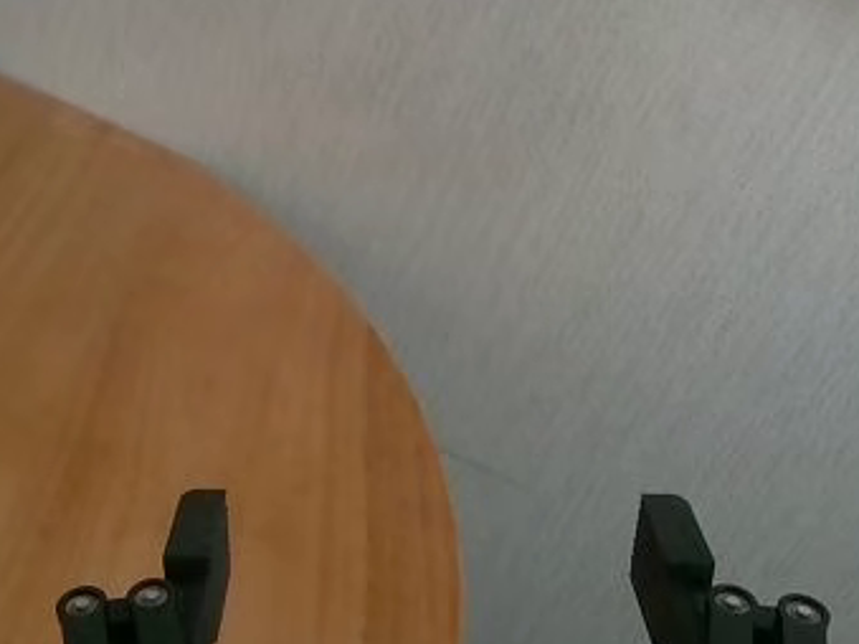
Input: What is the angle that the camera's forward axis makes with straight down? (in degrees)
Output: 61
